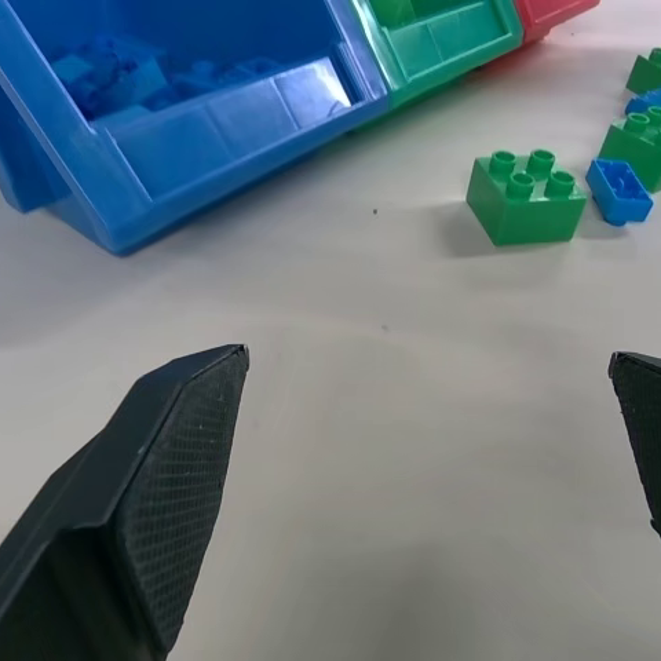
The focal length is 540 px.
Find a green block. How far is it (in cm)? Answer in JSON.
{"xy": [525, 200], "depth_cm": 18.7}
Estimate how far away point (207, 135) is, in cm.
15.8
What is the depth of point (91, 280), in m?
0.17
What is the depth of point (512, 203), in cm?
18.6
